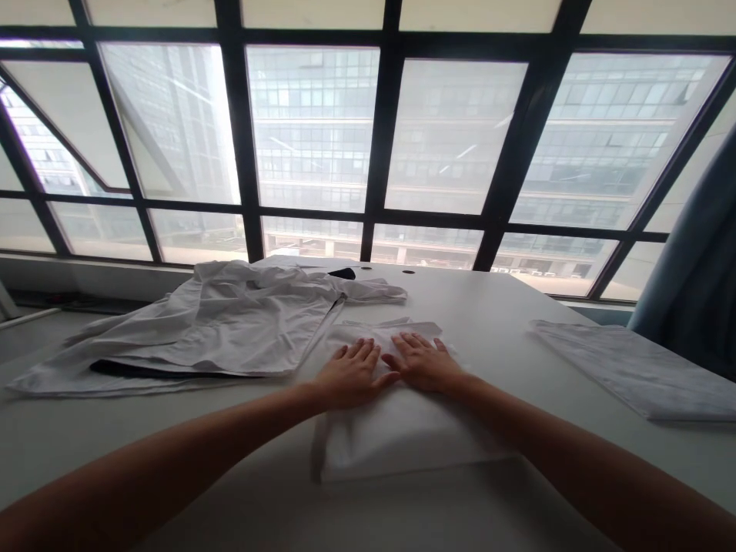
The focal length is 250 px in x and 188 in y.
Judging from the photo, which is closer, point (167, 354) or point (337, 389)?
point (337, 389)

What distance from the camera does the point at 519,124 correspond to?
4.607 feet

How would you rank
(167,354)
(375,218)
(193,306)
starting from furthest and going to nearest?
1. (375,218)
2. (193,306)
3. (167,354)

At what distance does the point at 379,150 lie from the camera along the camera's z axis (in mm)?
1433

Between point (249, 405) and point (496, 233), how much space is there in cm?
178.6

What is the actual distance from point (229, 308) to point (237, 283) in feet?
0.471

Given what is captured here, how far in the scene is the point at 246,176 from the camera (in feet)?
5.073

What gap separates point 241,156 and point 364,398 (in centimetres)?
182.0

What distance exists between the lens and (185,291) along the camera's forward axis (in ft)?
2.007

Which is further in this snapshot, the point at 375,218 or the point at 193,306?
the point at 375,218

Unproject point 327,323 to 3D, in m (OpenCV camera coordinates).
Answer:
(-0.098, 0.151, 0.584)

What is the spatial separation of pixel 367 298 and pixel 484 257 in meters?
1.331

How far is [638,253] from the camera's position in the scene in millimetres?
3166

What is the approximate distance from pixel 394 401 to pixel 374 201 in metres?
1.503

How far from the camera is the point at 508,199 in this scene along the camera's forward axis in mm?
1559

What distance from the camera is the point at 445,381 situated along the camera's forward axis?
32.3 cm

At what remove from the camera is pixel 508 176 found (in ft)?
4.884

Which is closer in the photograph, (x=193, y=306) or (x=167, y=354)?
(x=167, y=354)

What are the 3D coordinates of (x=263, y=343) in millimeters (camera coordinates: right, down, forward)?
(-204, 175, 476)

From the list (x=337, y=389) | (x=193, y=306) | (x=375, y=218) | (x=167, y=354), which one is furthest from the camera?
(x=375, y=218)

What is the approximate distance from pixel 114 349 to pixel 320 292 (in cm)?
43.1

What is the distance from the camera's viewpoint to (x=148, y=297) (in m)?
1.961

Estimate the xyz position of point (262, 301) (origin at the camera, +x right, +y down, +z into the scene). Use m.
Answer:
(-0.279, 0.091, 0.646)
